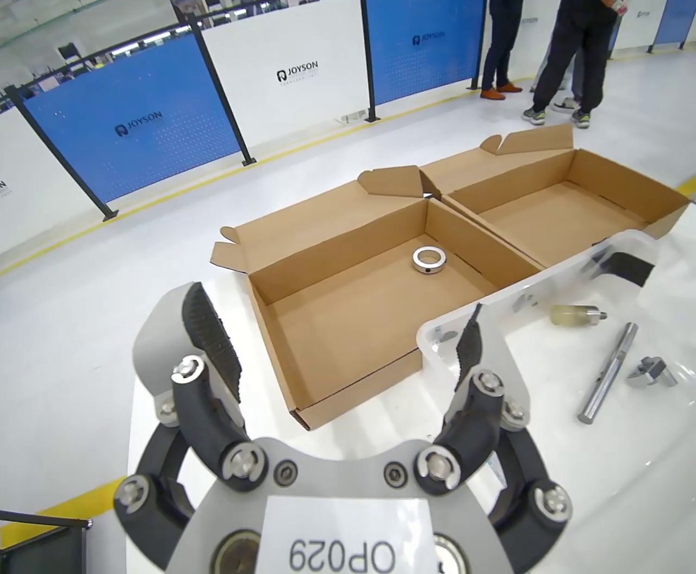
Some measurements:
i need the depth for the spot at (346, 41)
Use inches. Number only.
82
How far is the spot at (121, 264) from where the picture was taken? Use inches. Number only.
66
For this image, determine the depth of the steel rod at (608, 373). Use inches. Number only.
10
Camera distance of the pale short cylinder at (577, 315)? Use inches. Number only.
12
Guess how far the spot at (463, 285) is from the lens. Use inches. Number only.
15
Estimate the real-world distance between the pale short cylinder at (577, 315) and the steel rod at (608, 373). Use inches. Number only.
3
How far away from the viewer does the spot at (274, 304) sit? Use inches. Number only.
16
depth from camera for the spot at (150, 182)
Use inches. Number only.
85
